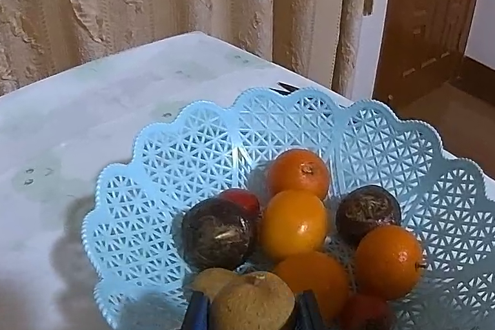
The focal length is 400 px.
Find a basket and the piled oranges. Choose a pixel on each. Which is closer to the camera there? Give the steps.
Basket: pixel (153, 188), depth ~ 22.6 cm
Piled oranges: pixel (295, 225), depth ~ 20.3 cm
Compare the depths: 20.3 < 22.6
Answer: piled oranges
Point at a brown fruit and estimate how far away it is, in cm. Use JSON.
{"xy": [251, 312], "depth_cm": 11.2}
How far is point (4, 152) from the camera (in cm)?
30.6
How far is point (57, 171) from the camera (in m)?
0.288
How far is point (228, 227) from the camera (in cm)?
20.1
